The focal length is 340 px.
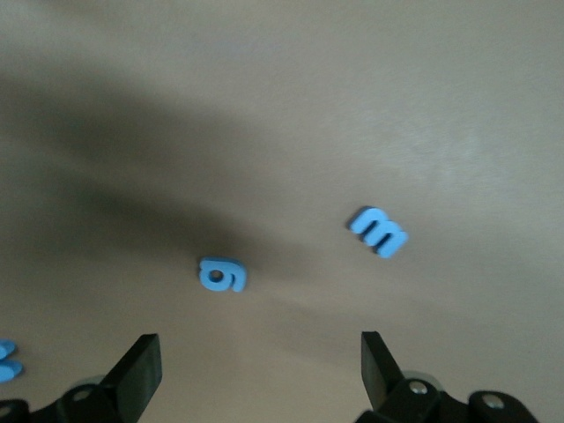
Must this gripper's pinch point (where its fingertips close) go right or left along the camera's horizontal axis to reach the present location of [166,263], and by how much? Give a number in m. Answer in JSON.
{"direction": "left", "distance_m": 0.076}

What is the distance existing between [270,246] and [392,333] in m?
0.119

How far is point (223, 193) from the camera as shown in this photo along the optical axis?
0.240m

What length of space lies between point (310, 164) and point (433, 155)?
8.5 cm

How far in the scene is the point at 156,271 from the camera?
254 mm

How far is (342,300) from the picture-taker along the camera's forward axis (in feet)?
0.849

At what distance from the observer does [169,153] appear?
23.4 centimetres

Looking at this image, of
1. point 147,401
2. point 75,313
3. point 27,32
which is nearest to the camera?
point 147,401

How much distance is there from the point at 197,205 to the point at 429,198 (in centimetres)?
16.5

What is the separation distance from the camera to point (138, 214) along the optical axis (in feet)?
0.800

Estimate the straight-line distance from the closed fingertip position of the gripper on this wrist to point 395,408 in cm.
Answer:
8.1

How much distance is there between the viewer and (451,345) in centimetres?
26.8

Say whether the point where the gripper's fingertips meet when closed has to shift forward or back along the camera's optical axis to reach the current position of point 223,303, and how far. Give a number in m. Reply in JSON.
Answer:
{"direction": "forward", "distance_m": 0.096}

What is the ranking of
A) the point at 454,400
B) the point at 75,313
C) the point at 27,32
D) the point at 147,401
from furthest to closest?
the point at 75,313, the point at 27,32, the point at 147,401, the point at 454,400

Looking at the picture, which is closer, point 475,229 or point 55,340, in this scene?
point 475,229

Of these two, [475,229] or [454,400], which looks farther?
[475,229]

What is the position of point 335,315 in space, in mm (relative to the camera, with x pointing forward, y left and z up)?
(261, -39, -78)

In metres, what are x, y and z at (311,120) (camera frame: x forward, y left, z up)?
(0.229, -0.019, 0.062)

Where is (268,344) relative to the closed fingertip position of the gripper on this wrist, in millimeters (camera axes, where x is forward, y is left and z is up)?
(103, 1, -43)

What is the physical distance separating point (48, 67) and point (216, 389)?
266mm

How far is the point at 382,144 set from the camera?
0.233m

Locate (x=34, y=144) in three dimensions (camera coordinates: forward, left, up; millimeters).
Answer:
(233, 172, 47)

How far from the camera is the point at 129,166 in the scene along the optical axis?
0.775 ft

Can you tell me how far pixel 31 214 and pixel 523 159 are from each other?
1.154 ft

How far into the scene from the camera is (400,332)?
26.5cm

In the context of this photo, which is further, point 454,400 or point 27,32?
point 27,32

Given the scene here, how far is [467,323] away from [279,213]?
0.561 ft
